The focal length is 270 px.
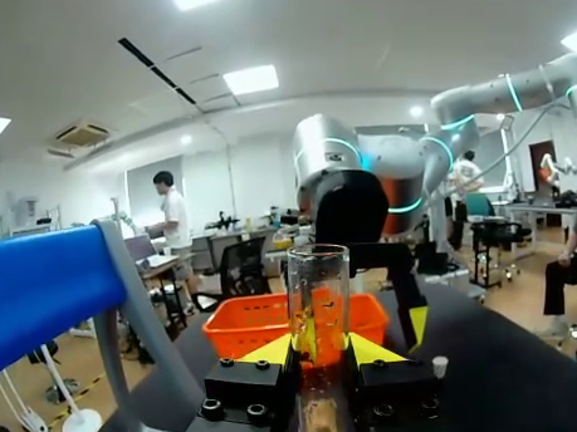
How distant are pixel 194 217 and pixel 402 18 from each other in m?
4.932

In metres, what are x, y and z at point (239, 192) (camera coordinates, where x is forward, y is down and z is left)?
(5.216, -0.463, 0.970)

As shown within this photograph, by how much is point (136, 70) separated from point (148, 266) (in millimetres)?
1961

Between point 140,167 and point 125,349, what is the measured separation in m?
4.636

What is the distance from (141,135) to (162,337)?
4.487m

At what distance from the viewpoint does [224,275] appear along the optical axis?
63.82 inches

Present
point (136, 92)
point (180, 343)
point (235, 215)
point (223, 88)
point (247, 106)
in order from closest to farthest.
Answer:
point (180, 343) < point (136, 92) < point (223, 88) < point (247, 106) < point (235, 215)

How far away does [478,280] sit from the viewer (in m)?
2.188

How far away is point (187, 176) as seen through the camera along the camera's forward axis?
5.333m

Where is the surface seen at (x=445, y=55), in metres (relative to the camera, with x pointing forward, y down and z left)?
(2.336, -1.962, -1.767)

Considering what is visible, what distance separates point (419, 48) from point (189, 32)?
233.8 cm

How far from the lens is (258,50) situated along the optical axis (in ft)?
7.671

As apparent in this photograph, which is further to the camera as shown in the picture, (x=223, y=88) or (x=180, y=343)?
(x=223, y=88)

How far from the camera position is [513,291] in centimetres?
175.9

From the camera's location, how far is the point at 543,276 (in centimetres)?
181.0

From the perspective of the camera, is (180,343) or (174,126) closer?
(180,343)

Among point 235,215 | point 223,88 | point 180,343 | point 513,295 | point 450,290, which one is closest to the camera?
point 180,343

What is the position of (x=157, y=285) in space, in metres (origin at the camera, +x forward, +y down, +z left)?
(2.938, 0.820, 1.633)

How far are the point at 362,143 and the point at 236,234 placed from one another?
3.815m

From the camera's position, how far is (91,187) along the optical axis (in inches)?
175.34

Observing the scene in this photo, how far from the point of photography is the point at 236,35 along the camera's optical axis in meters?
2.012

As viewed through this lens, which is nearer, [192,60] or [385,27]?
[385,27]

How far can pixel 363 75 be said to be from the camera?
308.4 centimetres
